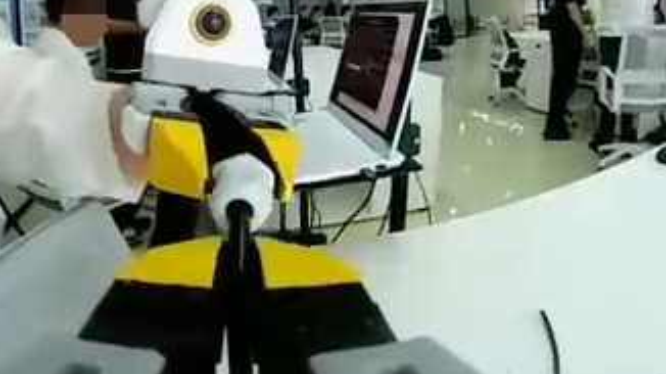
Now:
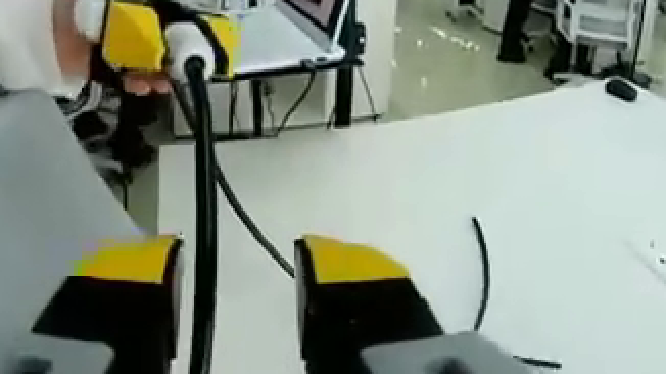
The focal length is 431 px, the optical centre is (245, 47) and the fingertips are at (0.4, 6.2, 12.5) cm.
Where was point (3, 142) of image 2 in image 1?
[59, 259]
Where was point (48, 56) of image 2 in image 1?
[105, 160]
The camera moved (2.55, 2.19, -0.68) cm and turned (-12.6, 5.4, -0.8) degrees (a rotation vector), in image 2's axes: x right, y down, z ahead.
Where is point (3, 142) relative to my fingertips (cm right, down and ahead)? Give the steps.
Match in image 1: (59, 259)
Lens distortion: too large to triangulate
Depth ≈ 30.3 cm
Right of the camera ≈ -19.6 cm
Down from the camera ≈ 7.6 cm
From the fingertips = (right, down, depth) - fingertips = (-19.6, 7.6, 30.3) - (0.4, 6.2, 12.5) = (-20.0, 1.4, 17.8) cm
Between the fingers? no
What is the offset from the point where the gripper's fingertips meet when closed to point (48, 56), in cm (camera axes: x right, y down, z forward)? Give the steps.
Match in image 1: (105, 160)
Lens distortion: too large to triangulate
Depth ≈ 31.7 cm
Right of the camera ≈ -15.7 cm
Down from the camera ≈ 0.7 cm
From the fingertips = (right, down, depth) - fingertips = (-15.7, 0.7, 31.7) - (0.4, 6.2, 12.5) = (-16.1, -5.5, 19.2) cm
Between the fingers? no
